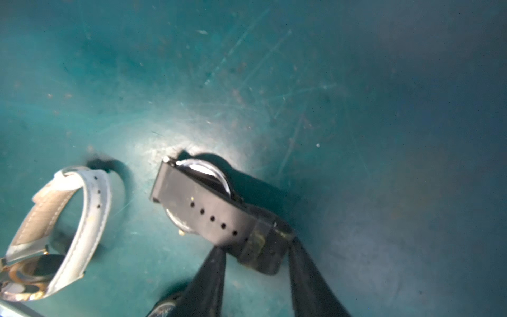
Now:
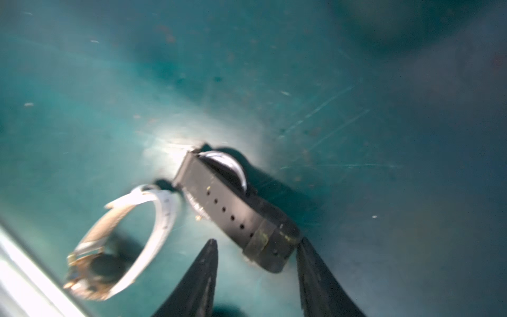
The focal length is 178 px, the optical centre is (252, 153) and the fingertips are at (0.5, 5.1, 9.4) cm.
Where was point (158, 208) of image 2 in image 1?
[85, 185]
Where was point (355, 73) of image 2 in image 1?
out of view
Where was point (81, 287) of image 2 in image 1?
[16, 290]
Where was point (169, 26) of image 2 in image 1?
out of view
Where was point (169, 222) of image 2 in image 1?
[104, 201]
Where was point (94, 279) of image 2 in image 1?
[34, 280]
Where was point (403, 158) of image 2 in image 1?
[334, 75]
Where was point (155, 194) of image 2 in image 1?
[81, 172]
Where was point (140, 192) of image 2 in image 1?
[61, 173]
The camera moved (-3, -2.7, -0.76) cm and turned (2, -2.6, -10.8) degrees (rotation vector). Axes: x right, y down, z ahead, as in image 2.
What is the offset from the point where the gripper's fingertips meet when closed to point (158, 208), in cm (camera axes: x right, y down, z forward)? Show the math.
Same point in image 1: (85, 185)
Lens distortion: small
With the camera's turn undone = (85, 185) rotated by (-2, 2.6, 10.8) degrees = (96, 160)
Shift in x = 96 - 158 = -62 px
Pixels from centre = 96 - 252 = -156 px
Depth = (focal length * move right - pixels from centre * move ahead) / shift = (178 * (-3) - (-156) * (-0.76)) / (-62) = (-534 - 118.56) / (-62) = -652.56 / (-62) = 10.5 cm
Right of the camera: about -5.5 cm
Down from the camera: about 3.1 cm
From the fingertips = (right, down, depth) - fingertips = (-5.5, 3.1, 10.5) - (0.5, 5.1, 9.4) = (-6.0, -2.0, 1.1) cm
Between the fingers? no
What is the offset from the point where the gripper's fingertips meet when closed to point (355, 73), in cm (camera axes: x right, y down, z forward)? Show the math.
Same point in image 1: out of view, so can't triangulate
Depth by eye: about 9.6 cm
Right of the camera: about 5.6 cm
Down from the camera: about -4.0 cm
From the fingertips = (right, down, depth) - fingertips = (5.6, -4.0, 9.6) - (0.5, 5.1, 9.4) = (5.1, -9.1, 0.2) cm
Between the fingers? no
